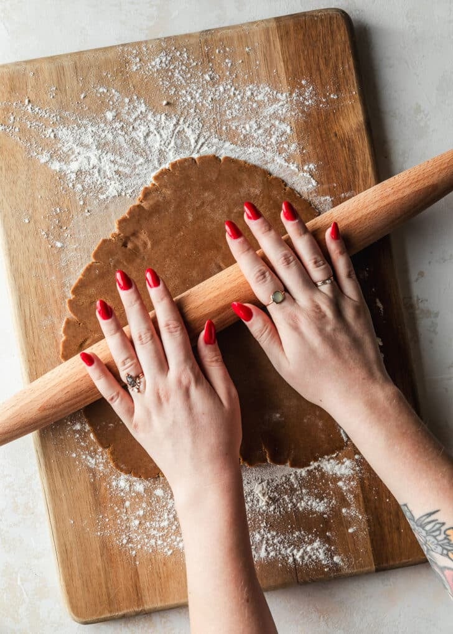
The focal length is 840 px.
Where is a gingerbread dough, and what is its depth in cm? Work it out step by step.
Position in the image: (183, 265)
Opposite edges: (160, 171), (246, 463)
Apparent span = sqrt((246 - 160)^2 + (463 - 171)^2) = 304 px
Physical span ≈ 25.0 cm
Distance = focal length * physical span / apparent span = 840 * 25.0 / 304 = 69.1 cm
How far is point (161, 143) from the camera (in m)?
0.699
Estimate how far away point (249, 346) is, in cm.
68.9
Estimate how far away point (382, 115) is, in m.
0.719
